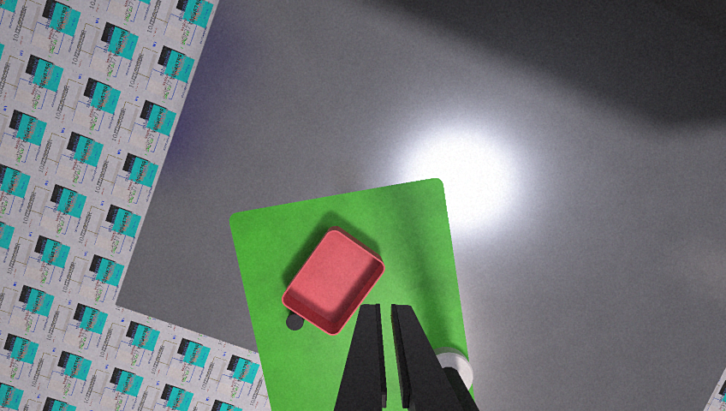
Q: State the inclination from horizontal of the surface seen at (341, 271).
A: approximately 0°
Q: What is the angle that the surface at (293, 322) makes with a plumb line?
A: approximately 90°
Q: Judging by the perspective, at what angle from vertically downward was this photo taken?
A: approximately 6°
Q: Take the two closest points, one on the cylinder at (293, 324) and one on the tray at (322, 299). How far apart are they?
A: approximately 0.006 metres
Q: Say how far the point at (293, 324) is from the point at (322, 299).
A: approximately 0.059 metres
